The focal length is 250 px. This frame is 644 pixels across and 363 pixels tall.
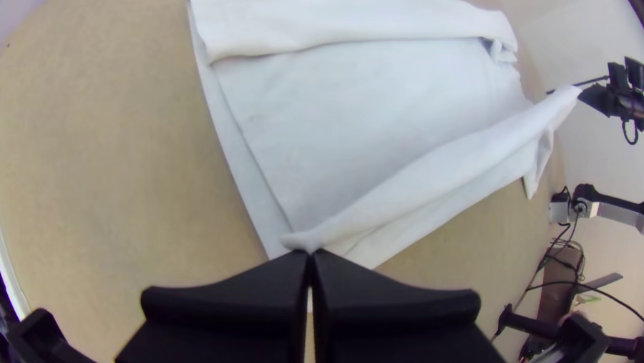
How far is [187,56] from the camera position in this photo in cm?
16.7

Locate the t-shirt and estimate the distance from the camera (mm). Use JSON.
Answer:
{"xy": [370, 127], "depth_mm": 220}

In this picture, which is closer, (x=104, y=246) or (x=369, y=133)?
(x=104, y=246)

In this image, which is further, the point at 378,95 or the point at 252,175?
the point at 378,95

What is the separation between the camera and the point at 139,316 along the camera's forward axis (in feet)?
0.448

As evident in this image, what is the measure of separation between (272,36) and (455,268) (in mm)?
319

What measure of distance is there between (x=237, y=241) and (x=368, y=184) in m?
0.120

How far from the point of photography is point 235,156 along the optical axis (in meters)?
0.178

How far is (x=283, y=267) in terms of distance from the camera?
0.076 m

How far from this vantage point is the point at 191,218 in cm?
16.3

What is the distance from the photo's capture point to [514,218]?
328 millimetres

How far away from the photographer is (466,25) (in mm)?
283

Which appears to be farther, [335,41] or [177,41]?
[335,41]

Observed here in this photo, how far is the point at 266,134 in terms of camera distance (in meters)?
0.186

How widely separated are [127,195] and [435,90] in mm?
330

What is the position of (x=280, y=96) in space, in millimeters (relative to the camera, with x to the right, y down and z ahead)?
(-34, -70, 192)

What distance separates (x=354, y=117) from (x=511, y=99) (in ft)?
1.232

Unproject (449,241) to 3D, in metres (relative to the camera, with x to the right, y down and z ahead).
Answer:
(0.151, 0.069, 0.256)
